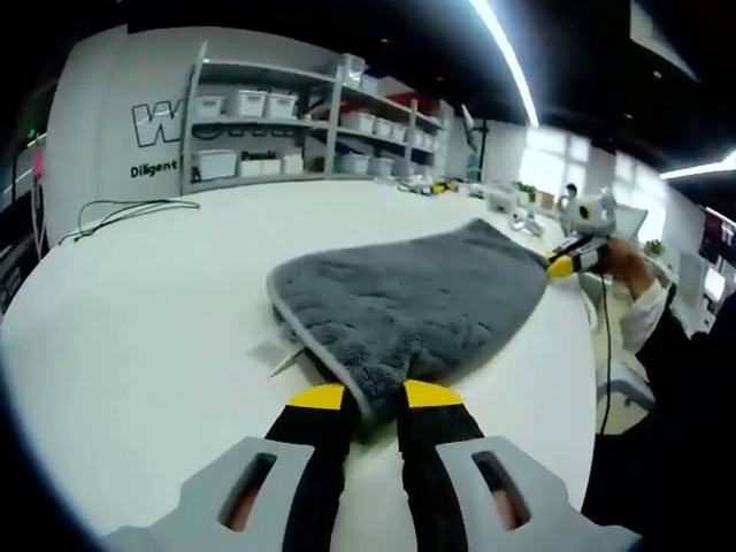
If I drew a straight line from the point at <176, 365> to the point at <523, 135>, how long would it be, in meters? 6.35 meters.
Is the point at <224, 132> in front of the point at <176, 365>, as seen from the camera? No.
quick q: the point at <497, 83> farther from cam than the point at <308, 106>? Yes.
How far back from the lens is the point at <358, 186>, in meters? 1.05 meters.
